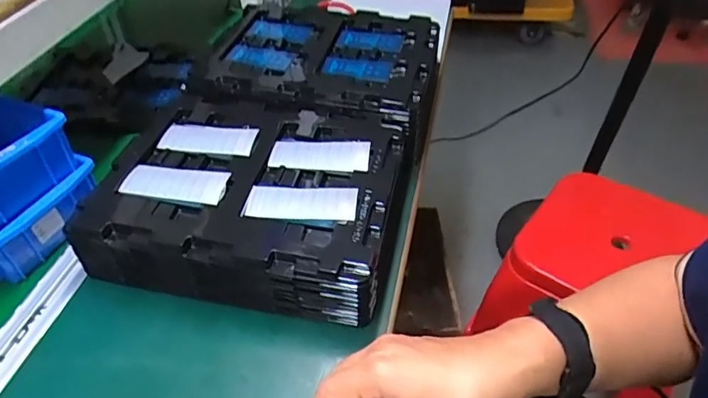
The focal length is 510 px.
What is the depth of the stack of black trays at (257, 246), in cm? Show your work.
Edge pixels: (77, 212), (390, 265)
Real size ≈ 32.6 cm
Size in the image = sqrt((390 - 77)^2 + (265 - 212)^2) = 317 px
Distance = focal length * real size / size in the image = 510 * 32.6 / 317 = 52.4 cm
